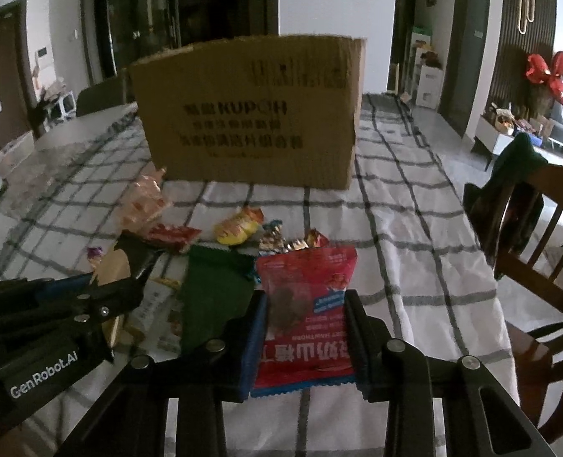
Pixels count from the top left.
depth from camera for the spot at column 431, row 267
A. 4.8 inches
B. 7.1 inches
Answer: B.
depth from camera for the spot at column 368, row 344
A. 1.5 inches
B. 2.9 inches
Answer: B.
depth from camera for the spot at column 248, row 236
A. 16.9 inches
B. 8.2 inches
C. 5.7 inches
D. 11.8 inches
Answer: B.
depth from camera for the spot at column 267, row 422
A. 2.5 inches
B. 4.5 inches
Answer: B.
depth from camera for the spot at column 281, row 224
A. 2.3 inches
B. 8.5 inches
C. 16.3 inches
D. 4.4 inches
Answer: B.
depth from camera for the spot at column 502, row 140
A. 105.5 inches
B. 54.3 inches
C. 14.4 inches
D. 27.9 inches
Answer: B.
